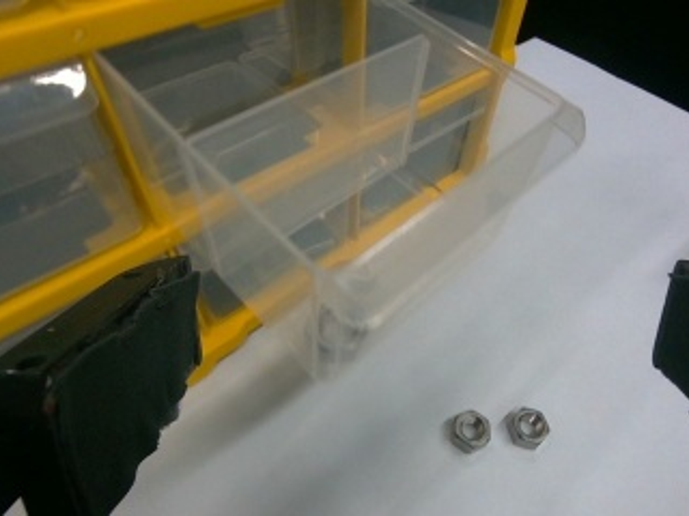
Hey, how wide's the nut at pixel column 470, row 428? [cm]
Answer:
Width-wise, the nut at pixel column 470, row 428 comes in at 2.3 cm.
